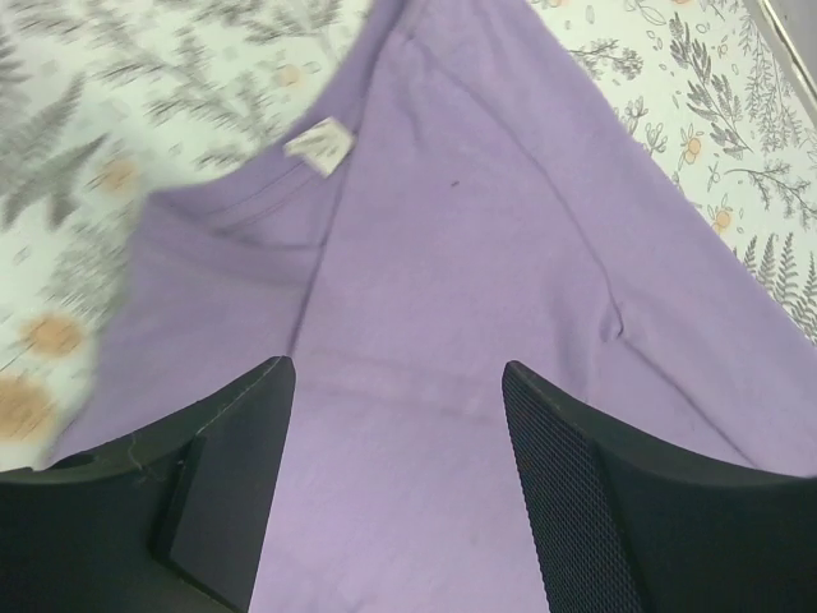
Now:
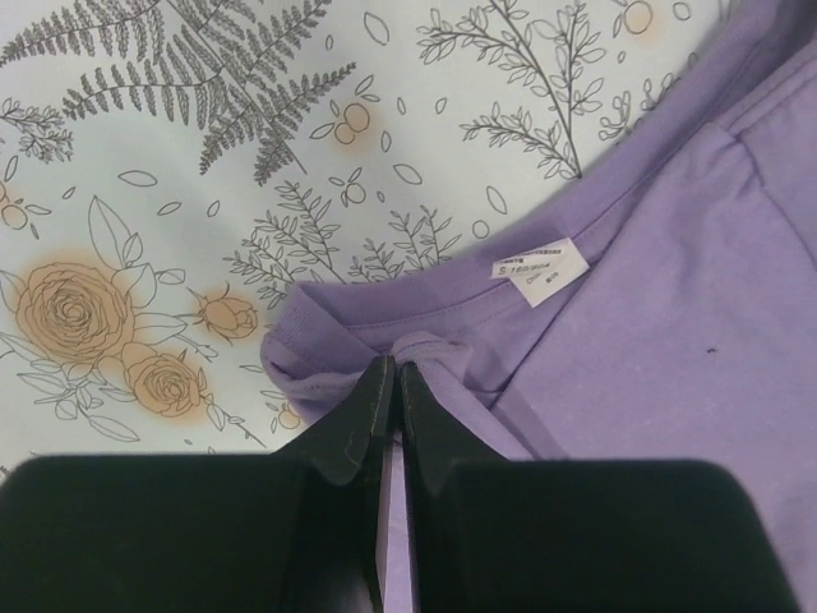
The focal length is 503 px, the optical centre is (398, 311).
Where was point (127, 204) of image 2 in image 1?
out of view
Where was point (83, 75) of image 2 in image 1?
out of view
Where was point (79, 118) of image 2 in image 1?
out of view
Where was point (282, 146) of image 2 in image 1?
[67, 198]
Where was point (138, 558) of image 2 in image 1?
on the gripper
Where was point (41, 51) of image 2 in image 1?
out of view
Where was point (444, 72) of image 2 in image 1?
[172, 128]
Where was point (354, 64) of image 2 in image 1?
[106, 134]
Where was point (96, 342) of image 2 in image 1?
out of view
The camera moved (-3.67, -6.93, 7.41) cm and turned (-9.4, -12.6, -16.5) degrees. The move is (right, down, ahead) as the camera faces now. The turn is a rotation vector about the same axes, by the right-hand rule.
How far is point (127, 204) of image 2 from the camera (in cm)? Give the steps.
In image 1: out of view, so can't triangulate
Depth ≈ 17.0 cm
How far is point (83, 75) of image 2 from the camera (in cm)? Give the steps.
In image 1: out of view, so can't triangulate
Depth ≈ 15.6 cm
